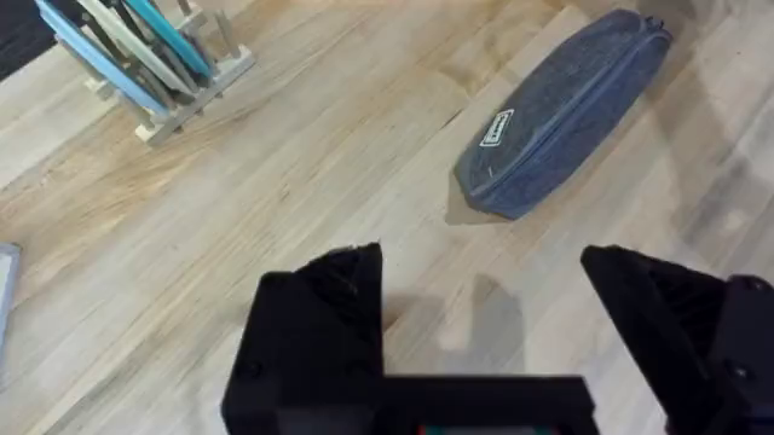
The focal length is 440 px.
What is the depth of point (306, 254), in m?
0.380
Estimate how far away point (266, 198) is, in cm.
39.0
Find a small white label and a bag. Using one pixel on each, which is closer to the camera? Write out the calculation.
Small white label: at (492, 138), depth ≈ 37.7 cm
Bag: at (560, 114), depth ≈ 33.0 cm
Comparison: 33.0 < 37.7
Closer: bag
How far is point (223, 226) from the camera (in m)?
0.380
